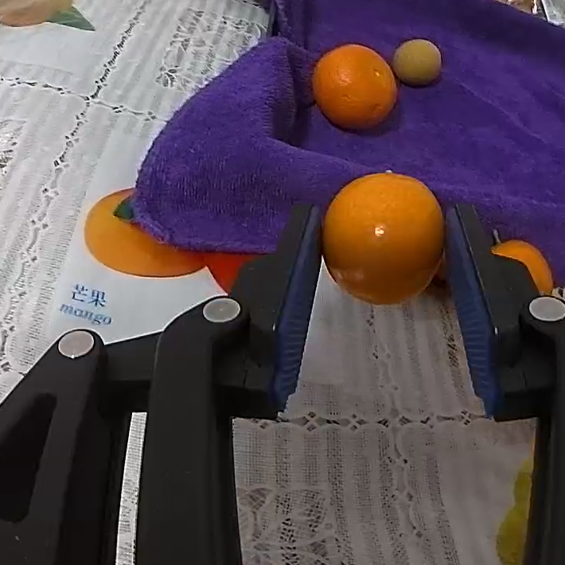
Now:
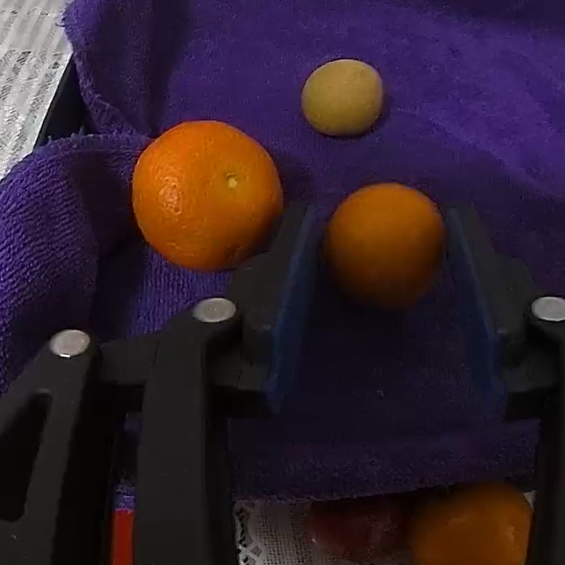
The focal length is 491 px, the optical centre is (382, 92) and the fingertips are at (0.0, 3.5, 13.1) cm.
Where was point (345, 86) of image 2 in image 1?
[421, 53]
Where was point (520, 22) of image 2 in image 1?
[519, 48]
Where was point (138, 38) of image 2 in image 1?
[298, 8]
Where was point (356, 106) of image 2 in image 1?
[426, 65]
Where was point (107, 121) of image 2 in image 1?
[293, 41]
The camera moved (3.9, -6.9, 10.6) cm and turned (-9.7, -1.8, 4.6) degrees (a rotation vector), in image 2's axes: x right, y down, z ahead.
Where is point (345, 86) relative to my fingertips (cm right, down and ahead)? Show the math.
In image 1: (421, 53)
Lens distortion: small
Corrected for the turn = (421, 53) rotated by (9.7, 1.8, -4.6) degrees = (431, -37)
Disparity in y = -37 - 86 = -123 px
Pixels from centre = -37 - 92 = -129 px
Depth = (focal length · move down - pixels from centre · move ahead) / disparity = (491 · (-6.9) - (-129) · 10.6) / (-123) = (-3387.9 - (-1367.4)) / (-123) = -2020.5 / (-123) = 16.4 cm
Right of the camera = (x - centre x) · depth / focal length = (345 - 382) · 16.4 / 491 = -1.2 cm
Down from the camera = (y - centre y) · depth / focal length = (86 - 92) · 16.4 / 491 = -0.2 cm
Offset = (right, down, depth) - fingertips = (-1.2, -0.2, 16.4) - (0.0, 3.5, 13.1) = (-1.2, -3.7, 3.3) cm
Is that point where the fingertips would close? no
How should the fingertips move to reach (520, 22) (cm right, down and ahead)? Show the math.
In image 1: (519, 48)
Lens distortion: small
Corrected for the turn = (519, 48) rotated by (9.7, 1.8, -4.6) degrees = (533, -51)
Disparity in y = -51 - 22 = -73 px
Pixels from centre = -51 - 92 = -143 px
Depth = (focal length · move down - pixels from centre · move ahead) / disparity = (491 · (-6.9) - (-143) · 10.6) / (-73) = (-3387.9 - (-1515.8)) / (-73) = -1872.1 / (-73) = 25.6 cm
Right of the camera ≈ 7.4 cm
Down from the camera ≈ -3.8 cm
Offset = (right, down, depth) - fingertips = (7.4, -3.8, 25.6) - (0.0, 3.5, 13.1) = (7.4, -7.3, 12.5) cm
Is that point where the fingertips would close? no
